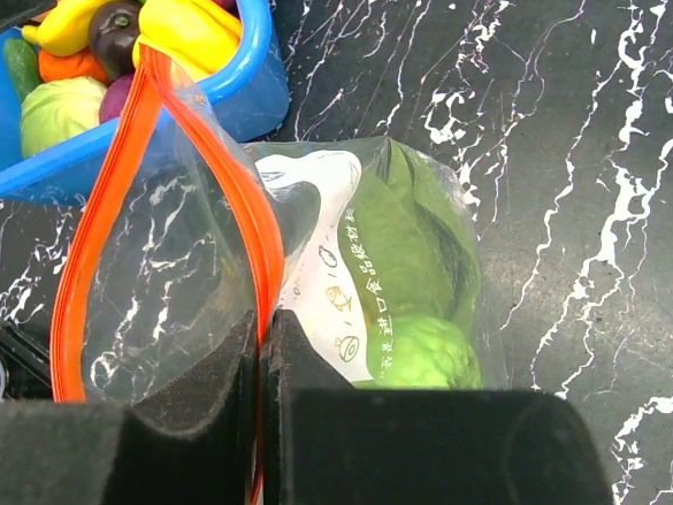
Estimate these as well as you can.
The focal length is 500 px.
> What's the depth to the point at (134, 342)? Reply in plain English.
The point at (134, 342) is at a depth of 7.6 inches.
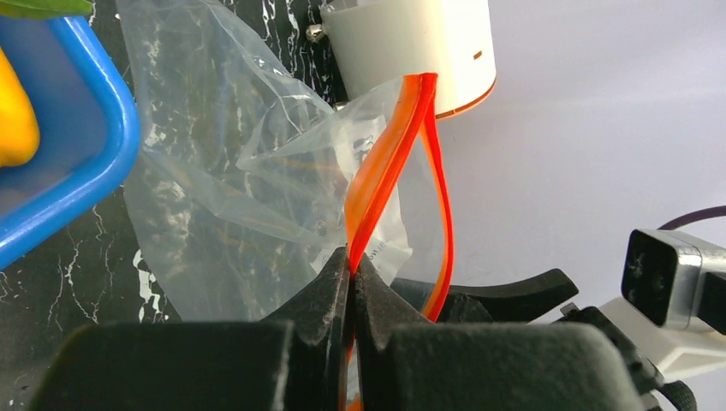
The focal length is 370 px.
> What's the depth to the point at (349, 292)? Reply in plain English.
The point at (349, 292) is at a depth of 4.1 inches.
